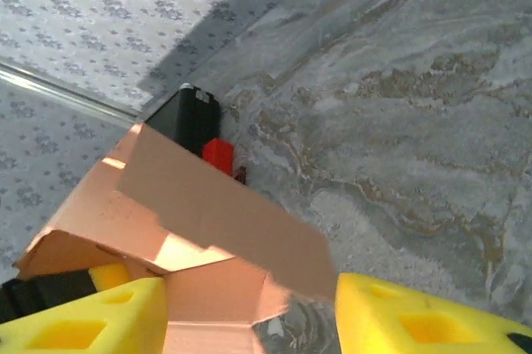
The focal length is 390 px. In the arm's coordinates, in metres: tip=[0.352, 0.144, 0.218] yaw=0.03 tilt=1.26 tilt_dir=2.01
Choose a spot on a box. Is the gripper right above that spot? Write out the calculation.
Box: at (217, 217)
Where the gripper would land: right of the image
Gap right in the image ≈ -0.033 m
Gap up in the image ≈ 0.036 m
Image right, in the arm's axes = (cos(yaw), sin(yaw)) = (cos(0.03), sin(0.03)) = (1.000, 0.030)
Image up, in the arm's axes = (-sin(yaw), cos(yaw)) = (-0.030, 1.000)
Move = gap right · image right + gap up · image up = -0.033 · (1.000, 0.030) + 0.036 · (-0.030, 1.000) = (-0.034, 0.035) m
Goal = tip + move = (0.352, 0.144) + (-0.034, 0.035) = (0.318, 0.179) m
Distance to move = √((-0.034)² + 0.035²) = 0.049 m
Lined up (within 0.02 m)? 0.049 ≥ 0.02, so no
